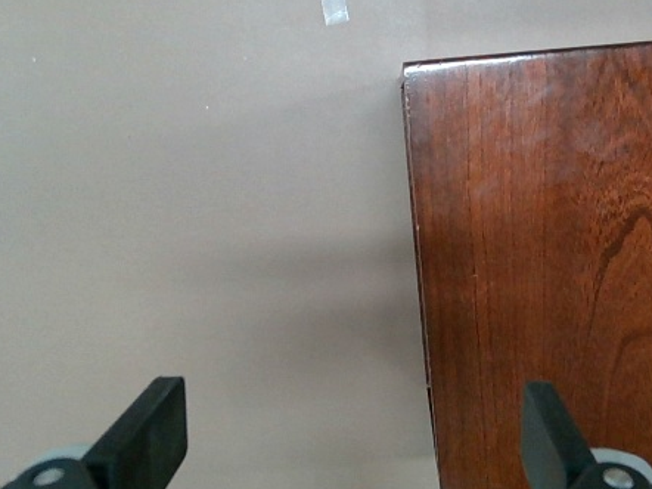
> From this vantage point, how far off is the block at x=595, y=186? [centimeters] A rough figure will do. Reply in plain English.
39 centimeters or so.
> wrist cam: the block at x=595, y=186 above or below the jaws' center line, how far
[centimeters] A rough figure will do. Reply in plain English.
I'd say 4 centimeters up.
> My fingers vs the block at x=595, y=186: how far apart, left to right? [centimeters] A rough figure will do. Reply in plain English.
From here, 15 centimeters right.
